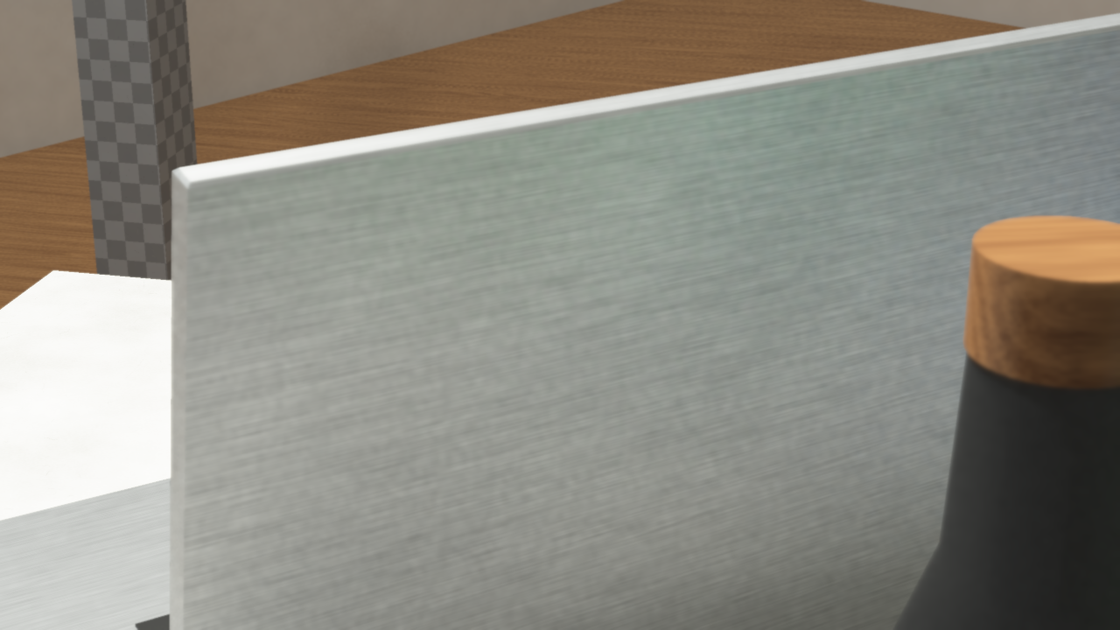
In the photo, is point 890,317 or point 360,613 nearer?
point 360,613

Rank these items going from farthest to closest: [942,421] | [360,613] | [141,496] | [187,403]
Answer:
[141,496] > [942,421] > [360,613] > [187,403]

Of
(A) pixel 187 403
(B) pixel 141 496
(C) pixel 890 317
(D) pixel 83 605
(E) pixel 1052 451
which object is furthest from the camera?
(B) pixel 141 496

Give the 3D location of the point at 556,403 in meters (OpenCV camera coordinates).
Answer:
(-0.001, 0.021, 0.455)

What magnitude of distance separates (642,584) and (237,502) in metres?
0.134

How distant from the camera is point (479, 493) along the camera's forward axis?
17.95 inches

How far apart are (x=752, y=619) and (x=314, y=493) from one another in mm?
168

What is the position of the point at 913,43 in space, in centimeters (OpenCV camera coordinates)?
(81.5, -62.8, 437.4)

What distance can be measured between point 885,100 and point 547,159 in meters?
0.098

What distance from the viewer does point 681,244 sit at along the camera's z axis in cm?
45.0

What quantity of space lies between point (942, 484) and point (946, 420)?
0.025m

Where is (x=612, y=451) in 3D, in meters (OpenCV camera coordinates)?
(0.013, 0.034, 0.474)

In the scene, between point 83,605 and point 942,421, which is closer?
point 942,421

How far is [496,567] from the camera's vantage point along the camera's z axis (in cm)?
47.3

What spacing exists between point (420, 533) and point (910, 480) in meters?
0.168

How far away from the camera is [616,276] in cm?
44.3

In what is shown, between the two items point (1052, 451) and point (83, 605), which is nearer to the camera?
point (1052, 451)

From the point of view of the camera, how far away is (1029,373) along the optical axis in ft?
0.931

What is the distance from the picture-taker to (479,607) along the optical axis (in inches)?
18.79

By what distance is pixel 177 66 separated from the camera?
87.77 inches

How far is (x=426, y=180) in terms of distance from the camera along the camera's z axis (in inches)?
15.70

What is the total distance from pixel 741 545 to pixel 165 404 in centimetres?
34.6

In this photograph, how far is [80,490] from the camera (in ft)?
2.359
